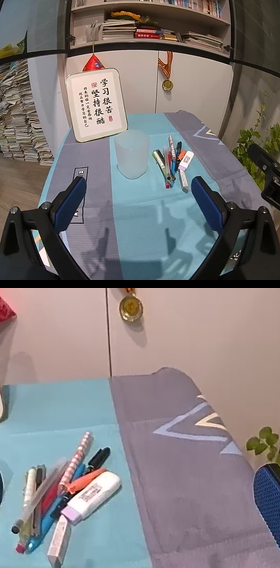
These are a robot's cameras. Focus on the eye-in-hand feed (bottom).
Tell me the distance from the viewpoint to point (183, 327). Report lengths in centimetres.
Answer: Roughly 74.0 cm.
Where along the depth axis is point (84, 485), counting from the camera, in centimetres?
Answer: Approximately 34.6 cm.
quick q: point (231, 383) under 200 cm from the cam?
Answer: yep
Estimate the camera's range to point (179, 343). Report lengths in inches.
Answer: I'd say 30.0 in.
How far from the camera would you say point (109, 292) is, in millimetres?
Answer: Approximately 682 mm.
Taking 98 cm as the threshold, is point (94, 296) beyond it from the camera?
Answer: nope
